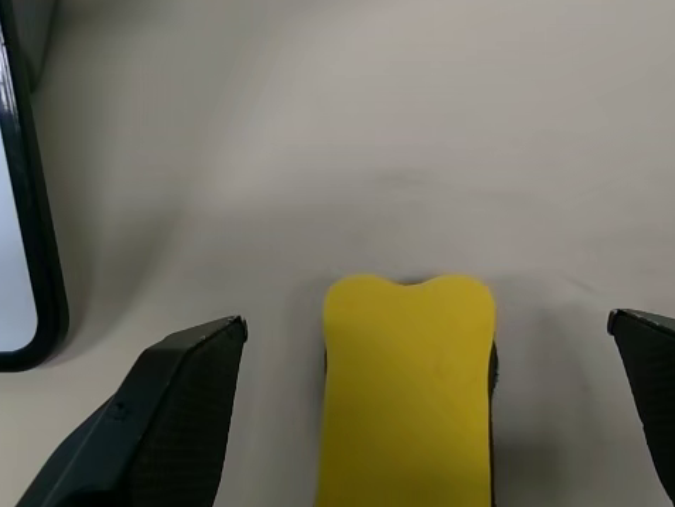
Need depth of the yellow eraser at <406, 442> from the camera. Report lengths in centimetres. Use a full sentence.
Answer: The distance from the camera to the yellow eraser at <406, 442> is 9.4cm.
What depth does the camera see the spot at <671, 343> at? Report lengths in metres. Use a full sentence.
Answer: The range from the camera to the spot at <671, 343> is 0.079m.
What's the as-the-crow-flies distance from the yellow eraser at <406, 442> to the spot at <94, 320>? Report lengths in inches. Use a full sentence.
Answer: Taking depth into account, the yellow eraser at <406, 442> and the spot at <94, 320> are 3.0in apart.
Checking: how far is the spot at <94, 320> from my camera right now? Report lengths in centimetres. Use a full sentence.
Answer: Seen from the camera, the spot at <94, 320> lies at a depth of 12.6cm.
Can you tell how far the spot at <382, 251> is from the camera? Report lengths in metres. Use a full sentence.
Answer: The spot at <382, 251> sits 0.127m from the camera.
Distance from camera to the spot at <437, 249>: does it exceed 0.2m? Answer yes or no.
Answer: No.
